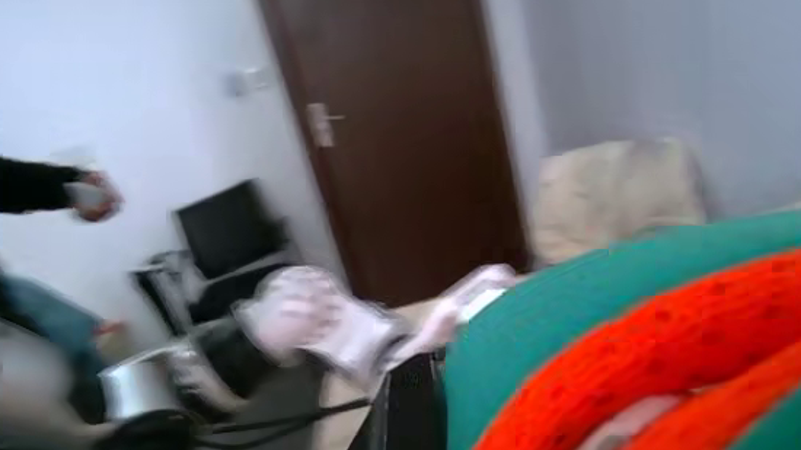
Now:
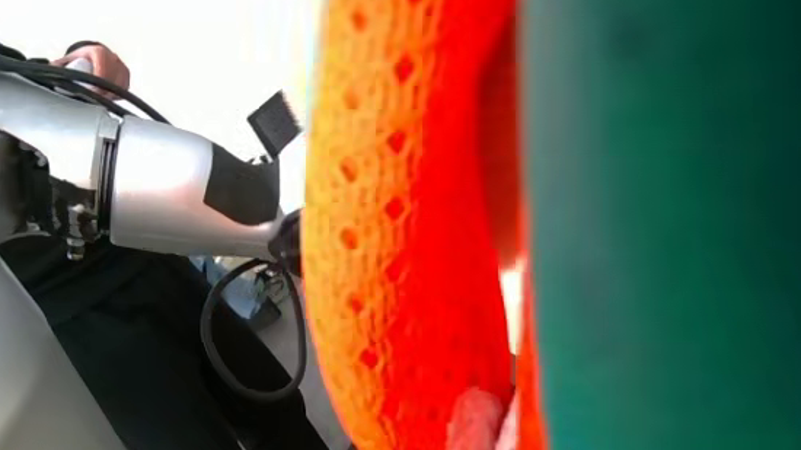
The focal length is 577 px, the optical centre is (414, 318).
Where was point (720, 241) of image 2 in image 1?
out of view
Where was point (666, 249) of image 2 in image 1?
out of view
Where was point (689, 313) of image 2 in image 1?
out of view
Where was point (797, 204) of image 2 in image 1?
out of view
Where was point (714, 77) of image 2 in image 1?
out of view
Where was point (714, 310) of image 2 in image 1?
out of view
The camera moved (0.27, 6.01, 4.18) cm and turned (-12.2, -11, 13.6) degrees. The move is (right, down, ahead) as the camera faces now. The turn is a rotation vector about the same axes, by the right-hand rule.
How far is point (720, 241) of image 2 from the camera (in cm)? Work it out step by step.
Match in image 1: out of view, so can't triangulate
Estimated depth ≈ 4.2 cm
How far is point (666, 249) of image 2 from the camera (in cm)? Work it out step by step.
Match in image 1: out of view, so can't triangulate
Estimated depth ≈ 4.3 cm
